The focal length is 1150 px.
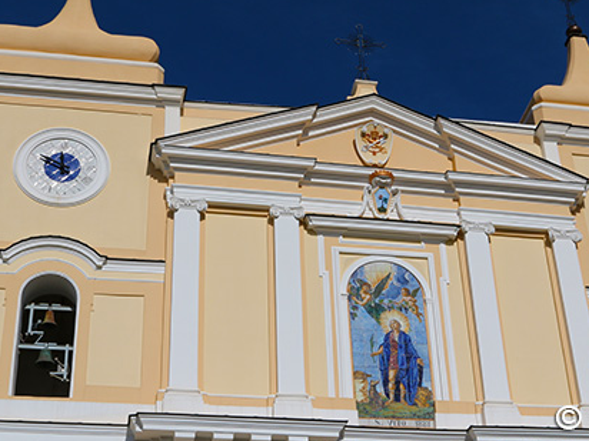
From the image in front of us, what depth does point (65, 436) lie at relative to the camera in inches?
575

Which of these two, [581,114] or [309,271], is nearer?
[309,271]

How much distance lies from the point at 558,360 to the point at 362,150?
445 centimetres

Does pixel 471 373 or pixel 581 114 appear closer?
pixel 471 373

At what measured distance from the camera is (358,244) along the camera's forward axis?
1708cm

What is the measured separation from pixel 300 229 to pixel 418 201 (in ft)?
6.59

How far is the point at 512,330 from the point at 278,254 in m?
3.63

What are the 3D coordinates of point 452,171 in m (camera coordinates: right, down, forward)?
(2.45, -0.75, 17.72)

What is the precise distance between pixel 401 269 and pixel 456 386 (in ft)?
6.52

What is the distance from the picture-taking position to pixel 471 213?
57.9 ft

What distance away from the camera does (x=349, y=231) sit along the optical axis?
17.1m

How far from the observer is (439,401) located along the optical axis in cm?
1592

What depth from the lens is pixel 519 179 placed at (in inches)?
703

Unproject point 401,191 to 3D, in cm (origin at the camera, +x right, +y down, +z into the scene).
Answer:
(164, -44, 1769)

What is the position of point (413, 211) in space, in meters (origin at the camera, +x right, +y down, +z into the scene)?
(1.83, -0.13, 17.56)

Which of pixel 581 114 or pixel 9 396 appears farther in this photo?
pixel 581 114

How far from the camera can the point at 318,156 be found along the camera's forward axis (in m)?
17.9

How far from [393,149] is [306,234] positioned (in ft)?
7.65

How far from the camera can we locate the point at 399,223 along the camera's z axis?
17.2 meters

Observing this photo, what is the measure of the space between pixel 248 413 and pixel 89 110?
5451mm

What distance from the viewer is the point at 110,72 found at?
18.1m
